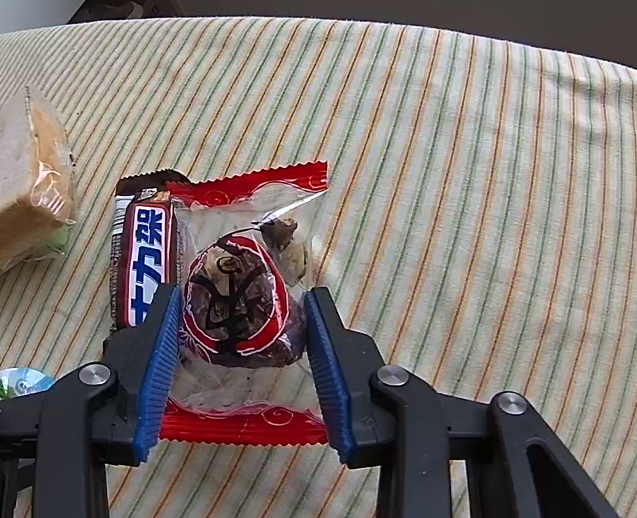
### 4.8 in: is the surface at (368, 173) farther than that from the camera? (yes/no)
yes

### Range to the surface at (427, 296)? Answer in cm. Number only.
14.8

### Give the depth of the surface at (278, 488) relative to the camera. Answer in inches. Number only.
5.2

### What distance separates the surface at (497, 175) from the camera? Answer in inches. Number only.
6.2

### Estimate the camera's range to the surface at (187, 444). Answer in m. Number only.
0.142

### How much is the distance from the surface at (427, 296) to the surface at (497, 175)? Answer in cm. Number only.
5.8

